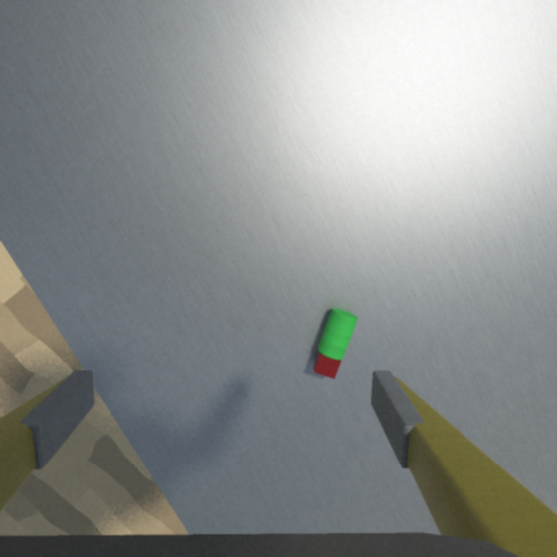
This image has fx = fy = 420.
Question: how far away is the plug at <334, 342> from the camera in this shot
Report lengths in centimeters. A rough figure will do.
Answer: 24 centimeters

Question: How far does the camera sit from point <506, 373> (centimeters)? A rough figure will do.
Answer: 27 centimeters

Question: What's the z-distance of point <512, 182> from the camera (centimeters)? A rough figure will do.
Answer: 25 centimeters

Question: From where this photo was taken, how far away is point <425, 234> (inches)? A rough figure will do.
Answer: 10 inches

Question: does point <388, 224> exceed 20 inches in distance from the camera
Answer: no

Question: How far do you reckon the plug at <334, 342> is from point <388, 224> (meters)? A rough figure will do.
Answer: 0.08 meters

